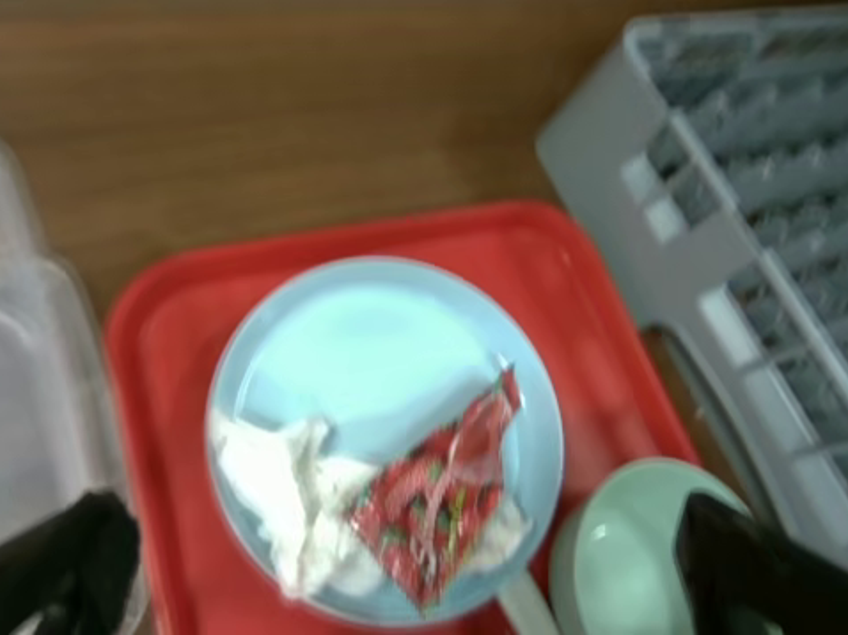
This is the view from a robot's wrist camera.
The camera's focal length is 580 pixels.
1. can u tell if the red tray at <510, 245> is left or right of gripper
right
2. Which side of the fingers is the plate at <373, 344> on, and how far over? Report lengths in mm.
19 mm left
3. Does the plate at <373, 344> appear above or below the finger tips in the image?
above
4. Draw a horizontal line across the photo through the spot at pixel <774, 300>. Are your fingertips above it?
no
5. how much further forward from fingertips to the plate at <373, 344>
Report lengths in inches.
8 in
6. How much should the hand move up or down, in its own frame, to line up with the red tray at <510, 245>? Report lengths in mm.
53 mm down
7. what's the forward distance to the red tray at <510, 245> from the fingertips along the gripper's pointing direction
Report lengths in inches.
12 in
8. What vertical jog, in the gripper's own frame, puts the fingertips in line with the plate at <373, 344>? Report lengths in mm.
85 mm down
